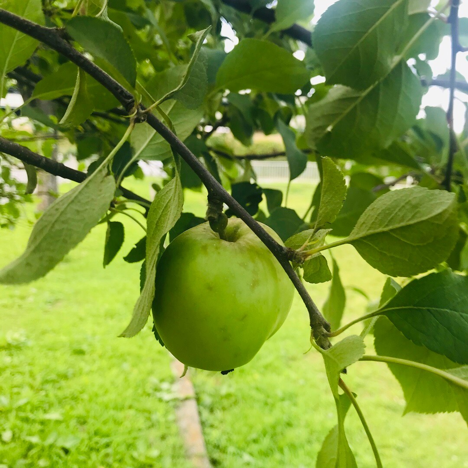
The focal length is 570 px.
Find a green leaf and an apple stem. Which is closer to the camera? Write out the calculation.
Green leaf: at (155, 233), depth ≈ 25.3 cm
Apple stem: at (216, 216), depth ≈ 29.3 cm
Depths: 25.3 < 29.3
Closer to the camera: green leaf
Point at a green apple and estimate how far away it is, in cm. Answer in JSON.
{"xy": [219, 296], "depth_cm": 27.3}
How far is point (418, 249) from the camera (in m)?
0.27
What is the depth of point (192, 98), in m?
0.30
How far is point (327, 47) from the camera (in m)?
0.39
